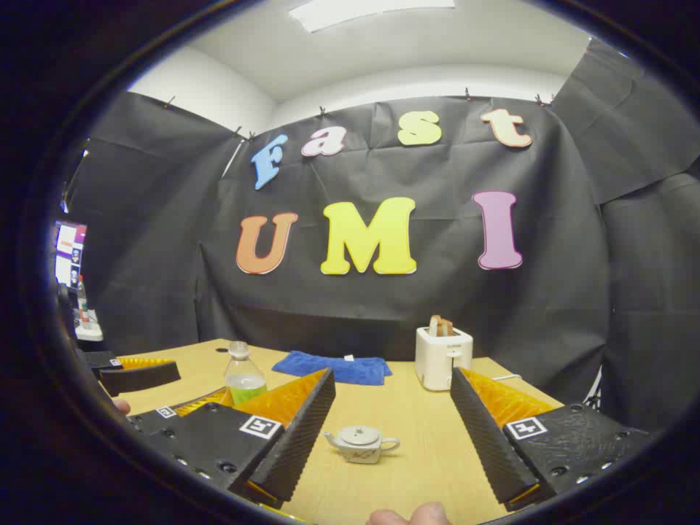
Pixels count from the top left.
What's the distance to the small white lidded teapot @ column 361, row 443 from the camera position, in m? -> Around 0.211 m.
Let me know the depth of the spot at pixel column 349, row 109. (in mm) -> Roughly 1070 mm from the viewpoint.
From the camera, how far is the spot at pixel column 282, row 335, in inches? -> About 34.0 in from the camera.
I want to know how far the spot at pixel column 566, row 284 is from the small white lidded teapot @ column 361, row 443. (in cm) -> I get 78.9 cm.
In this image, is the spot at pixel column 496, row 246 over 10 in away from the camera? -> yes
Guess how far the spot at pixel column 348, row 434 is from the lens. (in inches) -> About 9.3 in.
